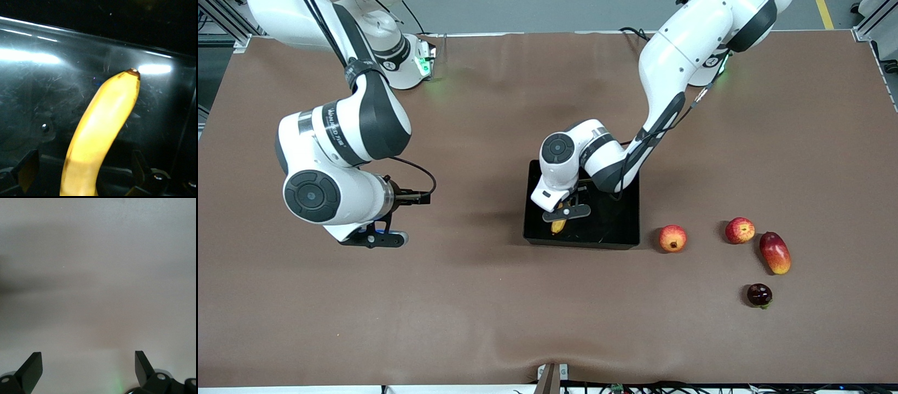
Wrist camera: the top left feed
Between the yellow banana at (102,130) and the glossy black box at (24,102), the end effector is closest to the yellow banana.
